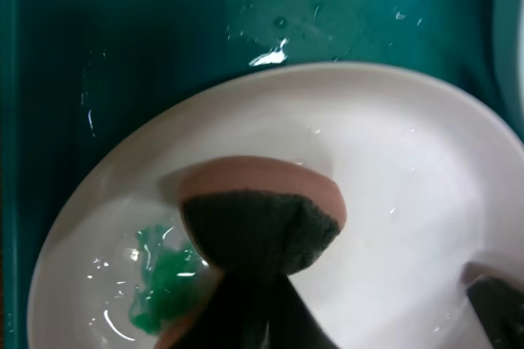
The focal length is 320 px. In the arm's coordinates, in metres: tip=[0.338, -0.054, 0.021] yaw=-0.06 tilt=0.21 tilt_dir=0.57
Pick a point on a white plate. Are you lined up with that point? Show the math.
White plate: at (423, 158)
Going straight down, the gripper lands at: (241, 242)
Offset right in the image ≈ 0.069 m
Offset up in the image ≈ 0.031 m
Image right, in the arm's axes = (cos(yaw), sin(yaw)) = (cos(-0.06), sin(-0.06)) = (0.998, -0.060)
Image up, in the arm's axes = (-sin(yaw), cos(yaw)) = (0.060, 0.998)
Move = offset right * image right + offset up * image up = 0.069 * (0.998, -0.060) + 0.031 * (0.060, 0.998) = (0.071, 0.027) m
New position = tip + move = (0.338, -0.054) + (0.071, 0.027) = (0.409, -0.027) m
Length of the move = sqrt(0.071^2 + 0.027^2) = 0.076 m
Lined up (within 0.02 m)? 0.076 >= 0.02, so no
